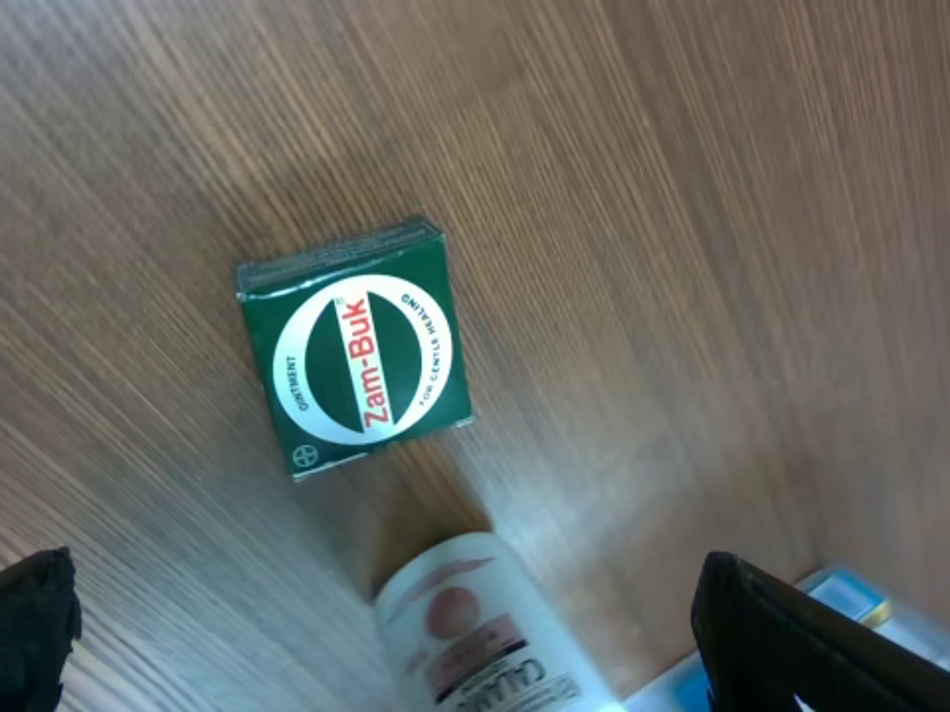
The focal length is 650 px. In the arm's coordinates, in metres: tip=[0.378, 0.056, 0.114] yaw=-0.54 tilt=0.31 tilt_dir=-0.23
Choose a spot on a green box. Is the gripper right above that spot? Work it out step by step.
Green box: at (351, 315)
Spot straight below the gripper: (284, 353)
Offset right in the picture ≈ 0.020 m
Offset up in the picture ≈ 0.010 m
Picture right, in the arm's axes = (cos(yaw), sin(yaw)) = (cos(-0.54), sin(-0.54)) = (0.858, -0.514)
Picture up, in the arm's axes = (-sin(yaw), cos(yaw)) = (0.514, 0.858)
Move = offset right × picture right + offset up × picture up = 0.020 × (0.858, -0.514) + 0.010 × (0.514, 0.858) = (0.022, -0.002) m
New position = tip + move = (0.378, 0.056) + (0.022, -0.002) = (0.400, 0.054) m
Distance to move = √(0.022² + (-0.002)²) = 0.022 m
Lined up (within 0.02 m)? 0.022 ≥ 0.02, so no
